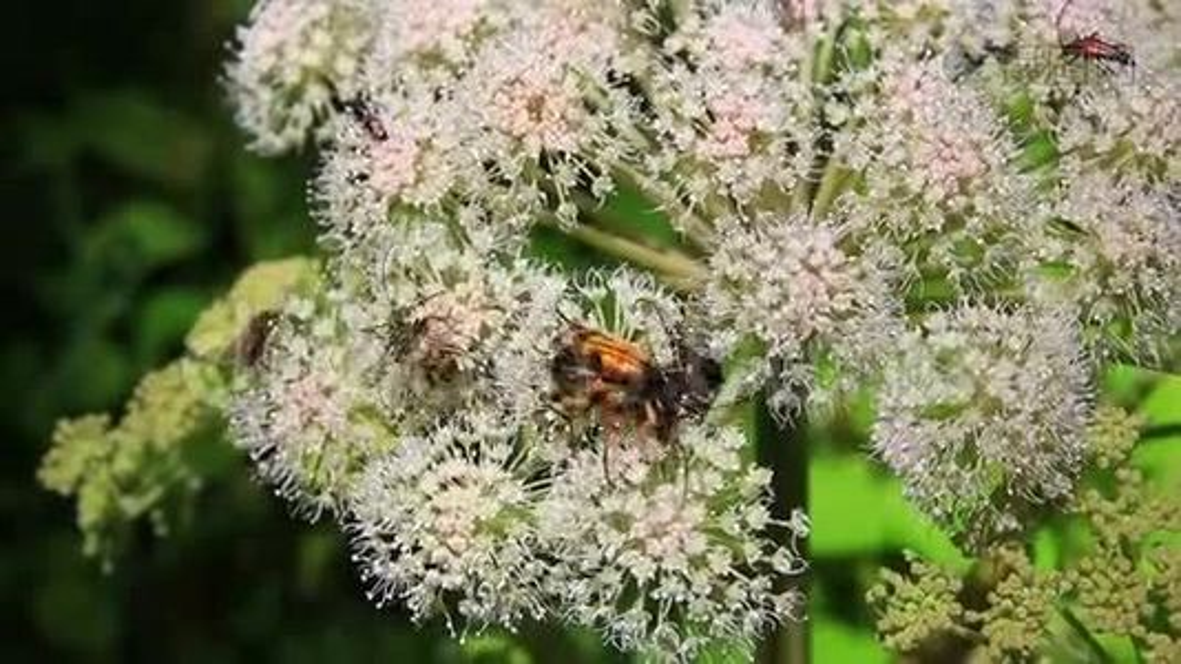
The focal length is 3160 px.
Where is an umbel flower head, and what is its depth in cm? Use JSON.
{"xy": [985, 415], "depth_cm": 26.6}
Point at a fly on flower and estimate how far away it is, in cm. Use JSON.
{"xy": [631, 381], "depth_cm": 26.7}
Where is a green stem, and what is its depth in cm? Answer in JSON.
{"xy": [642, 255], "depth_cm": 28.3}
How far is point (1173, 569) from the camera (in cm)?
26.4
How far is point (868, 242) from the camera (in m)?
0.27
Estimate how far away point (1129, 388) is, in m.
0.28
